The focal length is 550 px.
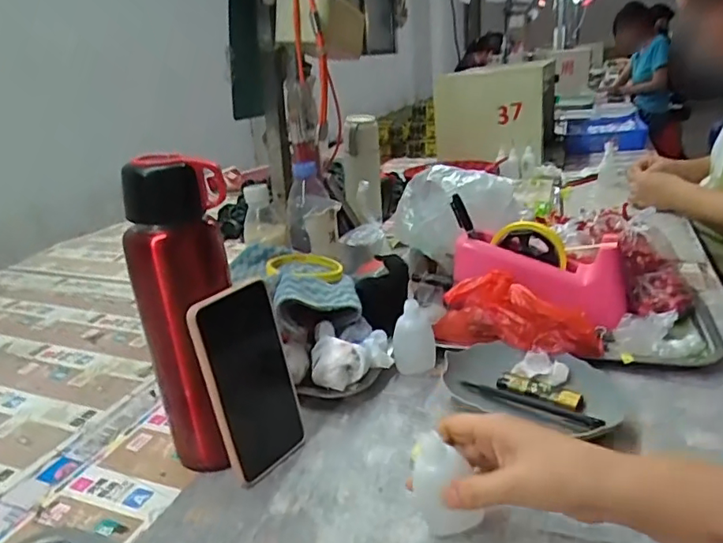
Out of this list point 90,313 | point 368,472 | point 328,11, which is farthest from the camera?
point 90,313

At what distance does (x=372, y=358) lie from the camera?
1.851ft

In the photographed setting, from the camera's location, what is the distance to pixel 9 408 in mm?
602

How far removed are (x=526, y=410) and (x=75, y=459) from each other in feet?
1.390

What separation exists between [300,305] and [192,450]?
0.559ft

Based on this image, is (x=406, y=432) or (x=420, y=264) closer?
(x=406, y=432)

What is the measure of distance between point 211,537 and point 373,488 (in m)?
0.129

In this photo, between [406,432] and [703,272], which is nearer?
[406,432]

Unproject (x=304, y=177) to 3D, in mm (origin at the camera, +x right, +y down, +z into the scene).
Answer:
(-78, -128, 750)

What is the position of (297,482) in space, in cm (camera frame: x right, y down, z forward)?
(-5.3, 17.6, 45.6)

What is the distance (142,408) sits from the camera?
58.5 centimetres

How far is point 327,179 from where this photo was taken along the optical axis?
84.1 cm

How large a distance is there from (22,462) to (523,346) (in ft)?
1.643

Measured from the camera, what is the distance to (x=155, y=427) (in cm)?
55.1

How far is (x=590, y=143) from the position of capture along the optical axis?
157.9 centimetres

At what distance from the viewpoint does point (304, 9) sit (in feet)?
2.335

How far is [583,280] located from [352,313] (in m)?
0.263

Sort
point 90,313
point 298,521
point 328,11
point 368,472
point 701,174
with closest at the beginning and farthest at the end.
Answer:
1. point 298,521
2. point 368,472
3. point 328,11
4. point 90,313
5. point 701,174

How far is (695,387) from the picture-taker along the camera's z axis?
1.705ft

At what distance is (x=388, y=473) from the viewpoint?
0.457 metres

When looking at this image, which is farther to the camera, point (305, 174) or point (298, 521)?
point (305, 174)

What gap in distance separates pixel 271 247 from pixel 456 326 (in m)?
0.266

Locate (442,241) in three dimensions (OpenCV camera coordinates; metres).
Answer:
(0.103, -0.038, 0.699)
